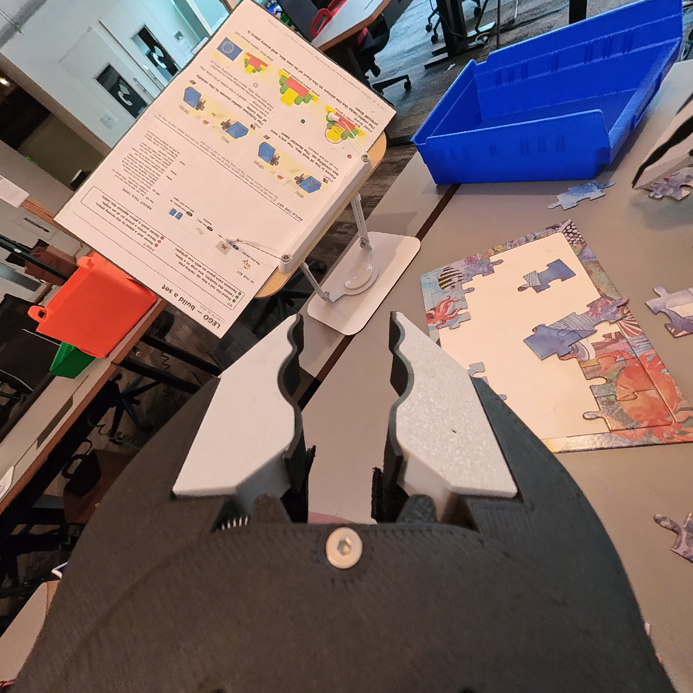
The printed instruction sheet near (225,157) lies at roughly 42.1 centimetres from the camera.
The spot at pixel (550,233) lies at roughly 41.0 centimetres from the camera.
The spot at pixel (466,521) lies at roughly 5.9 centimetres from the camera.
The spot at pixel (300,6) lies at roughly 224.1 centimetres from the camera.
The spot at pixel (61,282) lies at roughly 280.5 centimetres from the camera.
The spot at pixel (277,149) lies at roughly 42.9 centimetres from the camera.
